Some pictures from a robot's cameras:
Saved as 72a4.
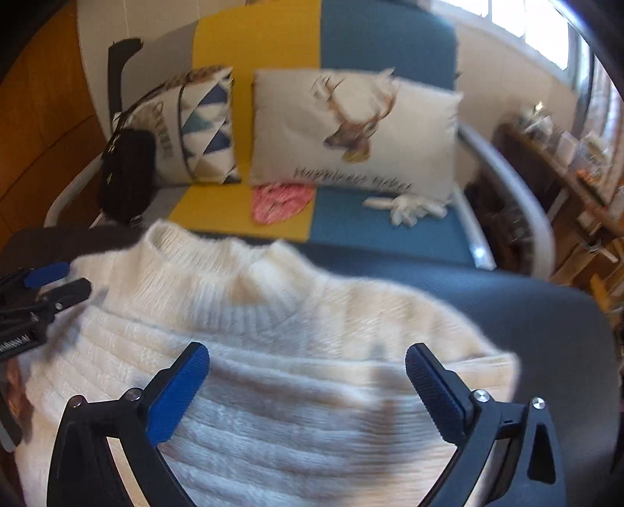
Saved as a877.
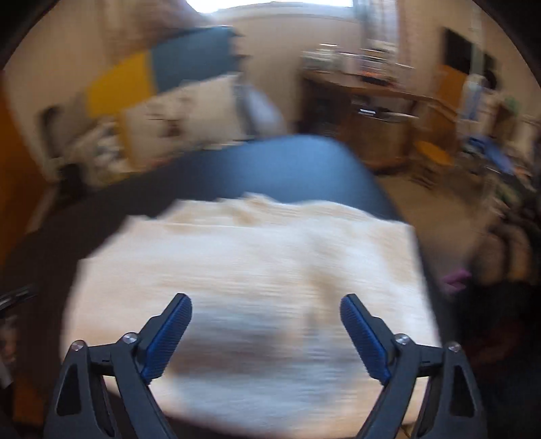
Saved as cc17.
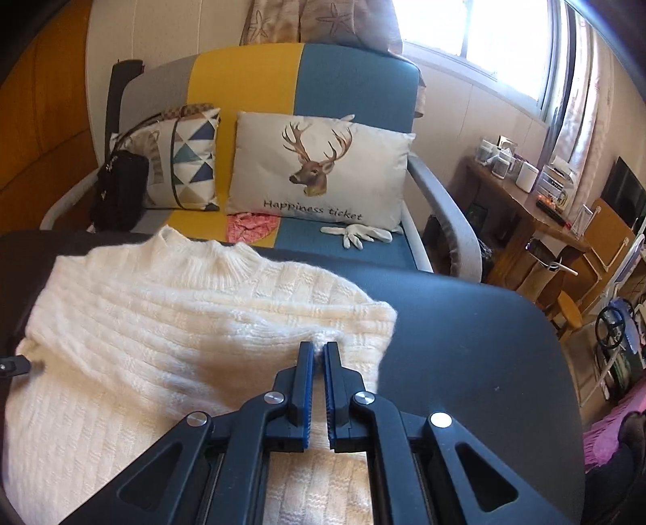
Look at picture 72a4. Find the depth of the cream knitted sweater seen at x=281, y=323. about 5.8 in
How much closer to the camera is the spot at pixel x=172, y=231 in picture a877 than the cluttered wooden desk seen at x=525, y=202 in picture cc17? 13.3 in
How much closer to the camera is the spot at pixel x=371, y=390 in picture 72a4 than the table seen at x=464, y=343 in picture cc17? 4.9 in
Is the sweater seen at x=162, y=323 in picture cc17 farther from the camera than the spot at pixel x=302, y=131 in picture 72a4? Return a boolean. false
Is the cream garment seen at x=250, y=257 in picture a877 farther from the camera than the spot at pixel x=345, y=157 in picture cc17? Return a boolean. false
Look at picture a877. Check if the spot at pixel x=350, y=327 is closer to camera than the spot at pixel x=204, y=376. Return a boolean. true
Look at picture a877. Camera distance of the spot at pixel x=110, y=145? about 27.0 in
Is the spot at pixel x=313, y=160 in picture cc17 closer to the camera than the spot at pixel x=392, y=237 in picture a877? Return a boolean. false
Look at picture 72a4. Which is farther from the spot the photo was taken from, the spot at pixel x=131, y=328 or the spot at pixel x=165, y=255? the spot at pixel x=165, y=255
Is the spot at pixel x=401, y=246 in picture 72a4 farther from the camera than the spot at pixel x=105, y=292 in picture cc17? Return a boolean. true
